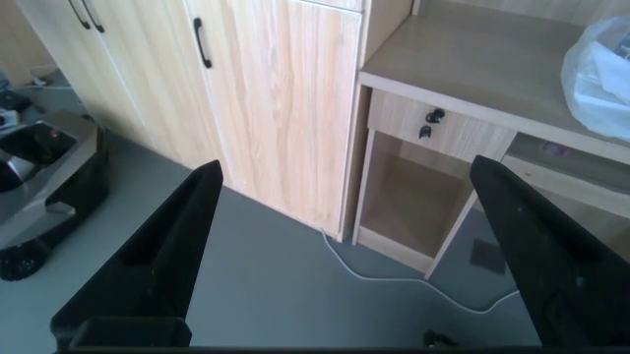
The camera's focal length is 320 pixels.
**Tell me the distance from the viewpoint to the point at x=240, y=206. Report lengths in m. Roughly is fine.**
1.20 m

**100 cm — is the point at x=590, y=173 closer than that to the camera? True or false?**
True

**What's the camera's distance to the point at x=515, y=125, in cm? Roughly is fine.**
56 cm

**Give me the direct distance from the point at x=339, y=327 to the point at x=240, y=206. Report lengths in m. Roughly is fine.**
0.55 m

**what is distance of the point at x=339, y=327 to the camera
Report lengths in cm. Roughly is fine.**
95 cm

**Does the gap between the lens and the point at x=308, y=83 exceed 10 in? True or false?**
True

